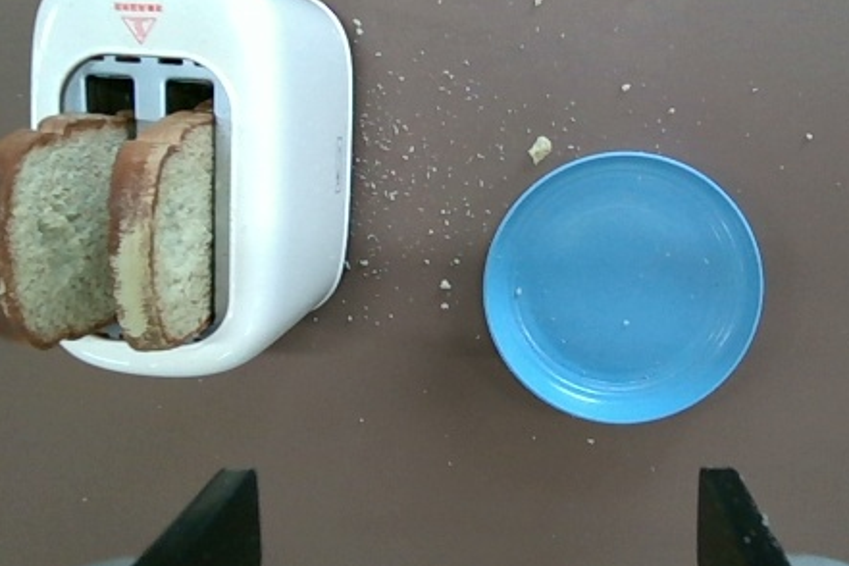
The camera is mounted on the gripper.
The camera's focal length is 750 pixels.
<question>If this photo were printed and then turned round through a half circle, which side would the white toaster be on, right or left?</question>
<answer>right</answer>
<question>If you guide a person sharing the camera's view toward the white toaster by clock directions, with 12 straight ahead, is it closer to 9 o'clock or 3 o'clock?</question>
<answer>9 o'clock</answer>
